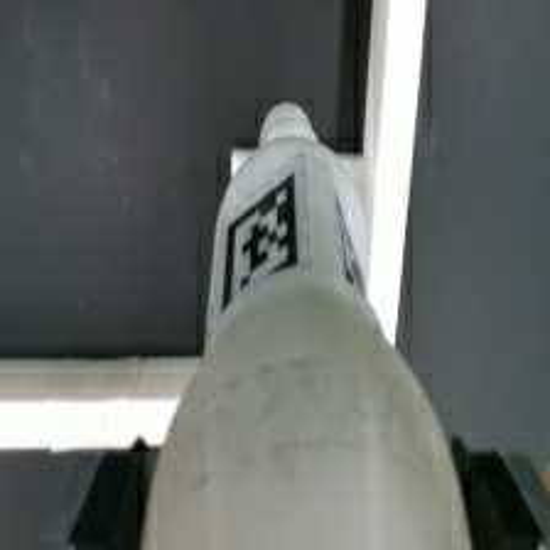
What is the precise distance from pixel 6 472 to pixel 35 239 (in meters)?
0.113

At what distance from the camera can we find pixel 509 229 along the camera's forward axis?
0.908 ft

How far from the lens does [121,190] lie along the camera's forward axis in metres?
0.250

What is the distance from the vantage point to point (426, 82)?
250mm

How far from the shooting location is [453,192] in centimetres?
26.7

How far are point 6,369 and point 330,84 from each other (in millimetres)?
242

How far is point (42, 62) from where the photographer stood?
231mm

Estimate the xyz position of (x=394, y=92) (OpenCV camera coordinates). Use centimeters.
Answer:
(6.5, -5.7, 21.9)

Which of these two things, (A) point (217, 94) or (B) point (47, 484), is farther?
(B) point (47, 484)

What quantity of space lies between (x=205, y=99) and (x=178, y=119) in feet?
0.060

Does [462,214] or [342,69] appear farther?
[462,214]

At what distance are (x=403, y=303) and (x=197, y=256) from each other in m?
0.149

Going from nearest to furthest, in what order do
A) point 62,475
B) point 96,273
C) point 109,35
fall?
point 109,35, point 96,273, point 62,475

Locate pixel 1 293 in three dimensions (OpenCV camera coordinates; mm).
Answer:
(-186, 9, 260)

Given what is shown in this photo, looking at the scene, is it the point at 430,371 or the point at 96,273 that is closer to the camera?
the point at 96,273

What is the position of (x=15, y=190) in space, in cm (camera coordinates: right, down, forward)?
(-16.6, -2.9, 24.6)

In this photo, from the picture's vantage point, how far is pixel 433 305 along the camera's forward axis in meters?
0.285

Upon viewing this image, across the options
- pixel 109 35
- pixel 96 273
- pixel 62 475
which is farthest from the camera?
pixel 62 475

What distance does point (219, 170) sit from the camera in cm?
25.2

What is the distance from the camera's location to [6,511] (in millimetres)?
299

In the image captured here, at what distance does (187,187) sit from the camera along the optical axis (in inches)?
9.95

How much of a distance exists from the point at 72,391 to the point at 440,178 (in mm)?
259

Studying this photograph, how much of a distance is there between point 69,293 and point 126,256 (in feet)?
0.137
